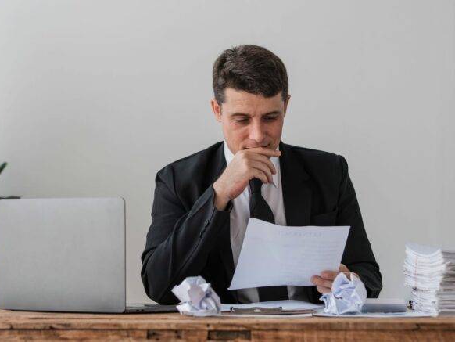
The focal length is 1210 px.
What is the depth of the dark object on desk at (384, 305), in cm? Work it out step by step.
Edges: (363, 305), (407, 306)
Actual span ≈ 8.3 cm
Span in pixels = √((407 − 363)² + (306 − 305)²) = 44 px
Depth = focal length × actual span / span in pixels = 1210 × 8.3 / 44 = 228.2 cm
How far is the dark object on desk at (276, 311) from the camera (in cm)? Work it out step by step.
Edges: (229, 310), (313, 310)
Actual span ≈ 15.3 cm
Span in pixels = 313 − 229 = 84 px
Depth = focal length × actual span / span in pixels = 1210 × 15.3 / 84 = 220.4 cm
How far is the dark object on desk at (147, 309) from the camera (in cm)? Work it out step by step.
Edges: (125, 308), (176, 308)
Actual span ≈ 9.7 cm
Span in pixels = 176 − 125 = 51 px
Depth = focal length × actual span / span in pixels = 1210 × 9.7 / 51 = 230.1 cm
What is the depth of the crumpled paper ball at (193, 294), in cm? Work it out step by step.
Edges: (174, 295), (218, 295)
Actual span ≈ 7.9 cm
Span in pixels = 218 − 174 = 44 px
Depth = focal length × actual span / span in pixels = 1210 × 7.9 / 44 = 217.2 cm
